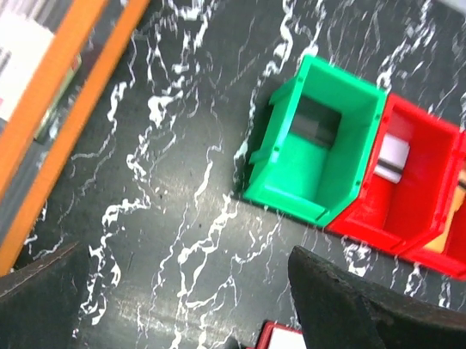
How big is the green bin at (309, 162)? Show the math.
Real size: about 18.4 cm
Edge pixels: (291, 214), (340, 69)
Size in the image = sqrt((340 - 291)^2 + (214 - 69)^2) = 153 px
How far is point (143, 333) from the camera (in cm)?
42.6
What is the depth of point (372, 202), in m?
0.49
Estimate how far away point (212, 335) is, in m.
0.44
